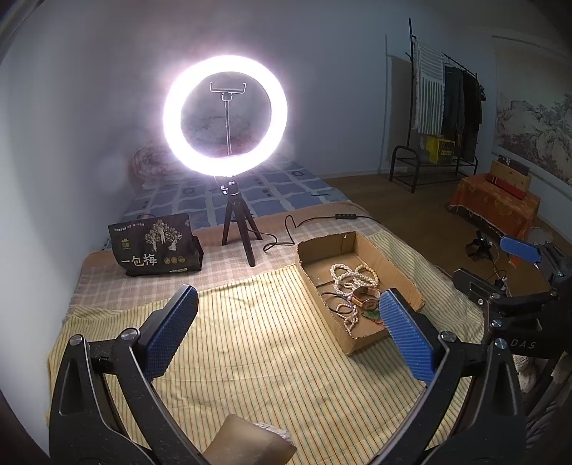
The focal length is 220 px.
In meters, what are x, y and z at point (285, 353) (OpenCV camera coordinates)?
(-0.001, 0.214, 0.327)

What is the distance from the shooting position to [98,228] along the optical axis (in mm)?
613

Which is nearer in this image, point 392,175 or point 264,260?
point 264,260

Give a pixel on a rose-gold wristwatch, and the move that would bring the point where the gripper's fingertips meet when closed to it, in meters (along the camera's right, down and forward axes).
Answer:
(366, 299), offset (0.165, 0.115, 0.283)

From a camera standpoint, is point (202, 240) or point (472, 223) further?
point (472, 223)

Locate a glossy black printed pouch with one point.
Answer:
[154, 243]

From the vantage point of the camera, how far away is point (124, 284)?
1.443 ft

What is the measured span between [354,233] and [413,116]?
177.6 centimetres

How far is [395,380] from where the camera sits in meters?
0.259

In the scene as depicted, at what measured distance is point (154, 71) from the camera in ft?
3.464

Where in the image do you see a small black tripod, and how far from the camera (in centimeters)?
[239,218], 51.5 centimeters

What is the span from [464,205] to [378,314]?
1.582 metres

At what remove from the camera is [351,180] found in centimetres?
204.2

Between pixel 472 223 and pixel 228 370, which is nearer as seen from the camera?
pixel 228 370

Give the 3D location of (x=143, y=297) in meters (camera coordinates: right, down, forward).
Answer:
(-0.333, 0.166, 0.417)

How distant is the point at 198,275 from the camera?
493mm

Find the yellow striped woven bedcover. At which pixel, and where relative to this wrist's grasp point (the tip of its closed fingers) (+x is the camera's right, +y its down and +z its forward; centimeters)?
(257, 358), offset (-4.7, 18.5, 18.7)

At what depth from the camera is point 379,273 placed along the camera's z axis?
458mm

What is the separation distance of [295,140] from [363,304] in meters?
1.658

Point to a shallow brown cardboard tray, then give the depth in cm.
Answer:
(404, 283), 38.5 cm

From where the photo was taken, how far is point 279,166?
1346 millimetres

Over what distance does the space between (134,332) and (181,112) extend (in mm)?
415
